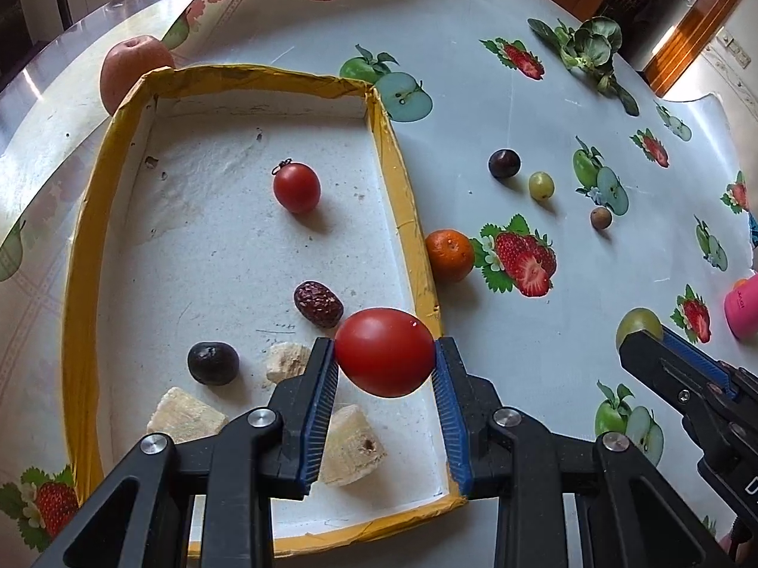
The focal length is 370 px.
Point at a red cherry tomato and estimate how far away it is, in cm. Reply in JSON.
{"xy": [383, 347], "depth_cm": 10.6}
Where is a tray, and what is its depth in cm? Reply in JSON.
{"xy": [184, 253], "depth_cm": 20.5}
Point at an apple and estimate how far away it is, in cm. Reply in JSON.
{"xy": [141, 54], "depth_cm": 20.6}
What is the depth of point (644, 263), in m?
0.319
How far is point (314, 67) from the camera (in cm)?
30.9
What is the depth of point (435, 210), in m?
0.276
